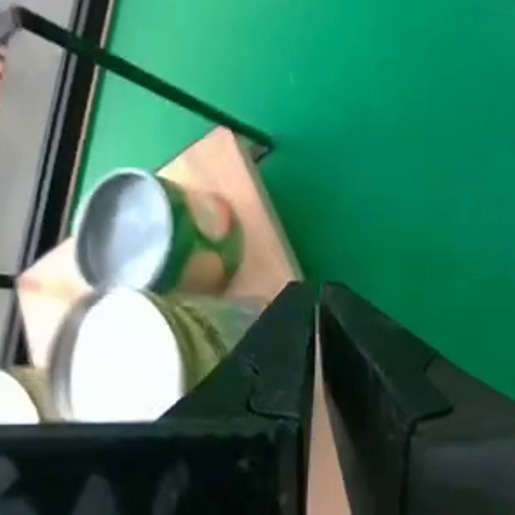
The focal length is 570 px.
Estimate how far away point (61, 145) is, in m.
0.442
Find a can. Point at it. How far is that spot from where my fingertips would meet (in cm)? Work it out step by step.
Where the fingertips would meet: at (316, 305), depth ≈ 11.0 cm
Can: at (157, 228), depth ≈ 26.1 cm
Forward = object depth − fingertip depth = 26.1 − 11.0 = 15.1 cm
Right of the fingertips ≈ -5.9 cm
Down from the fingertips ≈ -0.9 cm
Straight-line distance = √(forward² + right² + down²) = √(15.1² + (-5.9)² + (-0.9)²) = 16.2 cm
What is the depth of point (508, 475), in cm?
3.9
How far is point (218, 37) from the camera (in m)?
0.389
